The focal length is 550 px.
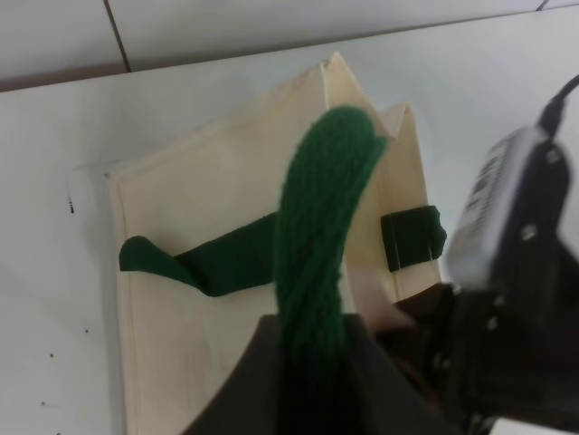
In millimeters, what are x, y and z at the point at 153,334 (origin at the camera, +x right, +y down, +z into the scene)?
(-96, 77, 373)

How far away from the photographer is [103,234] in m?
0.399

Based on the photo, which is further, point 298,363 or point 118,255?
point 118,255

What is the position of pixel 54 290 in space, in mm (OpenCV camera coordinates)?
(-166, 48, 383)

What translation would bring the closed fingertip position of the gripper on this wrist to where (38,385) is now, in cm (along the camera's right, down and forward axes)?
(-17.2, 7.8, 24.0)

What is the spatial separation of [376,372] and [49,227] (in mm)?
357

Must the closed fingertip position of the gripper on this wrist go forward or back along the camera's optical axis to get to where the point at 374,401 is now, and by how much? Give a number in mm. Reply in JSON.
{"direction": "back", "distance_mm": 38}

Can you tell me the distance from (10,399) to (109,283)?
0.094m

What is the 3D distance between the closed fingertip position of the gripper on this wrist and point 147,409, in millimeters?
278

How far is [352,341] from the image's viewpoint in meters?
0.105

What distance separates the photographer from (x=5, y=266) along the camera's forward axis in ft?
1.258

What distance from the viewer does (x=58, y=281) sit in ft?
1.264

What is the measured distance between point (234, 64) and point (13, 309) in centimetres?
25.2

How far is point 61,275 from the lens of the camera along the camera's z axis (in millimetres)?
387

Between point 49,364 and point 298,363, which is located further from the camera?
point 49,364

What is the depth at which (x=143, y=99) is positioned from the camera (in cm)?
43.8

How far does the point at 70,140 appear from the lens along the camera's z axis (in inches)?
16.47

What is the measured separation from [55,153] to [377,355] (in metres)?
0.376

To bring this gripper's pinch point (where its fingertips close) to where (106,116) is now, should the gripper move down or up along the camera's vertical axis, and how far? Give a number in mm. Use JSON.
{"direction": "up", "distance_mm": 111}

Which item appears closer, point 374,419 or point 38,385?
point 374,419

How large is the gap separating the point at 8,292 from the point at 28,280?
0.014 metres

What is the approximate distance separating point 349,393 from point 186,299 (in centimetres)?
28.5

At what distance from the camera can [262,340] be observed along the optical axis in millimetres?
105

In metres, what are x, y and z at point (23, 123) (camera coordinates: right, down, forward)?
(-0.204, -0.073, 0.418)

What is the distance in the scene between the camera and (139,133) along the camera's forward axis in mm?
428
